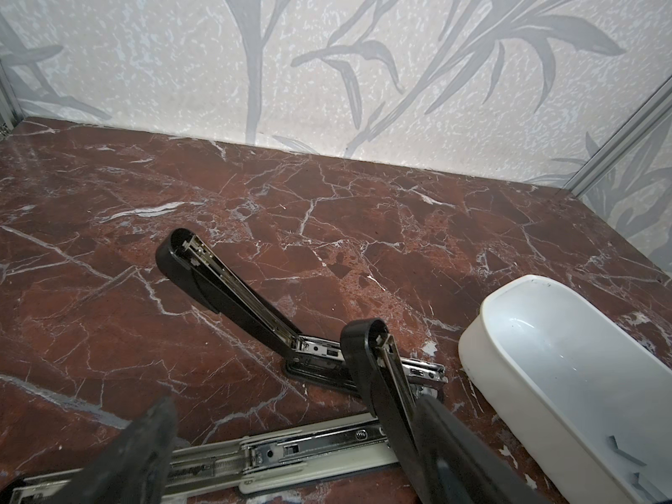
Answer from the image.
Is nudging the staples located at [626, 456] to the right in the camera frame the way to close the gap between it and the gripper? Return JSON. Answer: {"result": "no"}
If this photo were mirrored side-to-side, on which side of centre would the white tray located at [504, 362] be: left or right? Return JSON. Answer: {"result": "left"}
